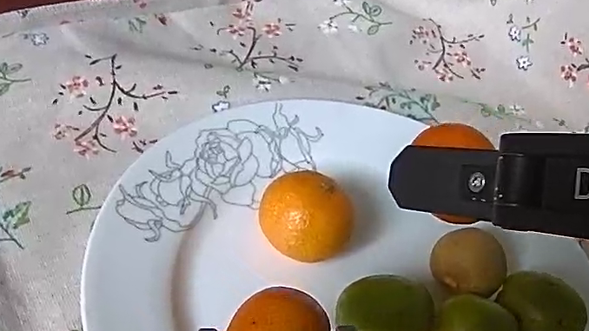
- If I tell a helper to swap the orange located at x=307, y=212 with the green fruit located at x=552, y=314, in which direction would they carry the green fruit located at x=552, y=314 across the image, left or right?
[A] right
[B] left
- [B] left
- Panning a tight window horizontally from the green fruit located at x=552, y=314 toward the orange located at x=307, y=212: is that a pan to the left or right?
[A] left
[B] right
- [A] left
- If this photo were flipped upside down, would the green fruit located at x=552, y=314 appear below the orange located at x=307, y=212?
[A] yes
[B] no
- [B] no
